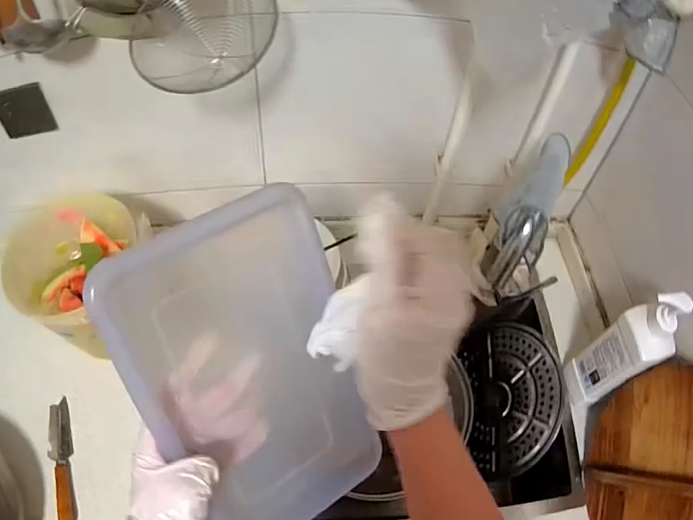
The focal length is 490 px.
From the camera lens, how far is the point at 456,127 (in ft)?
2.154

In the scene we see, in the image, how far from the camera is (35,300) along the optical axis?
55.6cm

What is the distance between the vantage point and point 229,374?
337 millimetres

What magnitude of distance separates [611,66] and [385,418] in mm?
622

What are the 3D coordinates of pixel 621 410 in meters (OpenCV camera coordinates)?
(0.432, 0.215, 0.630)

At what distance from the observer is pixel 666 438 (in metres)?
0.536

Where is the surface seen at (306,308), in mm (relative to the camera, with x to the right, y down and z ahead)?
(-30, 37, 368)

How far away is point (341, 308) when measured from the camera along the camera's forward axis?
350 millimetres

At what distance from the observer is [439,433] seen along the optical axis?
293mm

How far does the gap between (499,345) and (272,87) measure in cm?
60.5

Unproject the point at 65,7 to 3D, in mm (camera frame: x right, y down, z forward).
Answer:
(-312, -309, 440)

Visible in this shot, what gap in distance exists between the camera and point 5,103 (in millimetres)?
522

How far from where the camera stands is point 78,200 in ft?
2.055

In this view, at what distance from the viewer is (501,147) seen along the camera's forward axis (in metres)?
0.720
